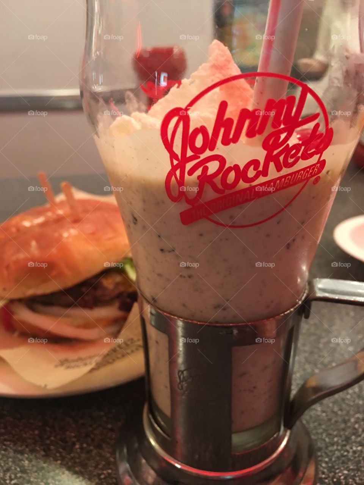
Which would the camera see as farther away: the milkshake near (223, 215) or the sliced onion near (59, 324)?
sliced onion
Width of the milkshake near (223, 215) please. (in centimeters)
9.1
